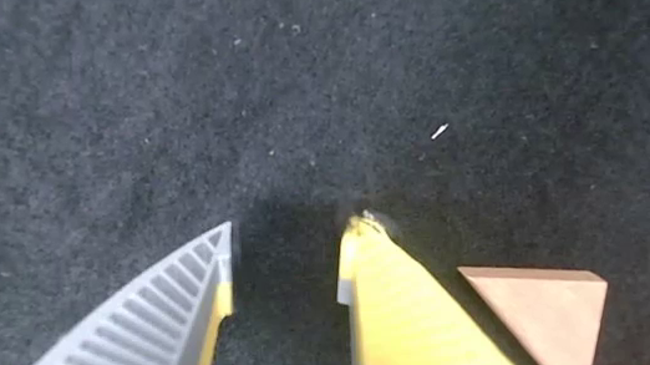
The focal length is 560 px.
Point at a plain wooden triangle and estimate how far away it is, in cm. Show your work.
Location: (543, 318)
Opposite edges: (518, 341), (595, 274)
Apparent span = sqrt((595 - 518)^2 + (341 - 274)^2) = 102 px
Physical span ≈ 2.4 cm
Depth = focal length * physical span / apparent span = 560 * 2.4 / 102 = 13.2 cm
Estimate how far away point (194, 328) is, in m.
0.098
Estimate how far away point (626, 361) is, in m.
0.143
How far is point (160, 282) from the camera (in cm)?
10.7
